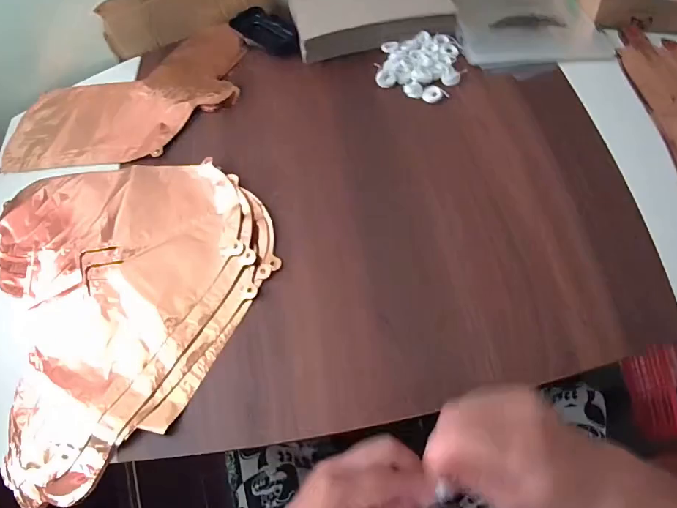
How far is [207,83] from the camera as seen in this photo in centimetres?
53.8

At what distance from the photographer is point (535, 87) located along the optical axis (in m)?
0.47

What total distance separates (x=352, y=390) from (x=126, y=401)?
0.21m

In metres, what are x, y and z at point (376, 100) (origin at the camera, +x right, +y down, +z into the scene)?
(0.040, -0.174, 0.488)

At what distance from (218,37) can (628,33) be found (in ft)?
1.89

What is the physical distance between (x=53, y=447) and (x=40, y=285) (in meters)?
0.19

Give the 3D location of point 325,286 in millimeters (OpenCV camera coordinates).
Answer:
(-12, 29, 400)

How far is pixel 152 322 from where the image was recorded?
1.329ft

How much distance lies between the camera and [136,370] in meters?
0.38

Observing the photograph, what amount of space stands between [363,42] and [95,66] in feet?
1.69

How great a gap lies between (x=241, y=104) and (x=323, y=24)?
14.9 centimetres

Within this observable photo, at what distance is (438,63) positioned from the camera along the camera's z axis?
488 mm

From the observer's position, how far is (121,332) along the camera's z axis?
40.4 cm

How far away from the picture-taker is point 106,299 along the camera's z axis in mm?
422

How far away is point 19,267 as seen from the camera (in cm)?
46.7

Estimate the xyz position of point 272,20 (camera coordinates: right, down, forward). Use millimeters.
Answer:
(-95, -321, 556)

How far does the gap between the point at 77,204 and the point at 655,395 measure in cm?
91.8

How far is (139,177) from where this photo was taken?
1.587 feet
